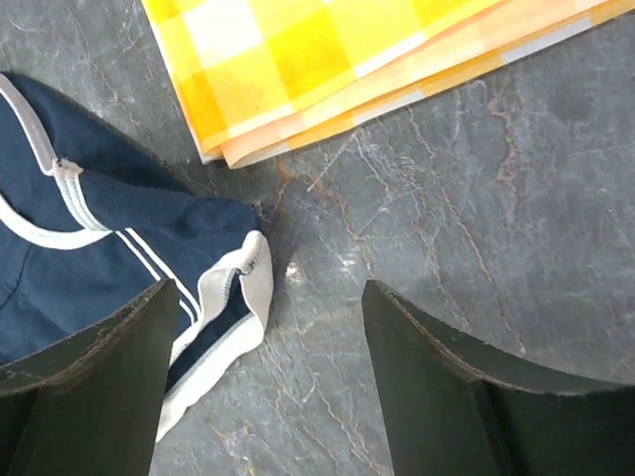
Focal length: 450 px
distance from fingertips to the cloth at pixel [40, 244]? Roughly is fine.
My estimate: 150mm.
